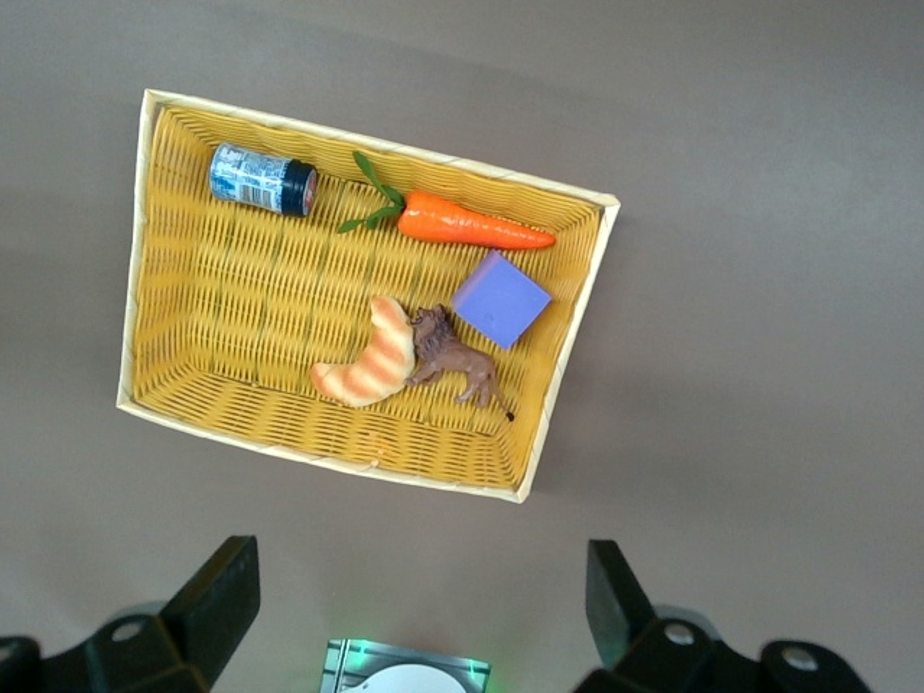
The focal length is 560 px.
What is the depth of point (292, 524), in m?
0.604
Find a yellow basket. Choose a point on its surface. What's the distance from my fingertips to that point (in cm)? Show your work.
Where the fingertips would meet: at (428, 552), depth ≈ 16.4 cm
Yellow basket: at (249, 295), depth ≈ 53.8 cm
Forward = object depth − fingertip depth = 53.8 − 16.4 = 37.4 cm
Right of the fingertips ≈ -19.8 cm
Down from the fingertips ≈ -11.1 cm
Straight-line distance = √(forward² + right² + down²) = √(37.4² + (-19.8)² + (-11.1)²) = 43.7 cm
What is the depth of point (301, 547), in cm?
61.1
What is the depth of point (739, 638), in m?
0.649
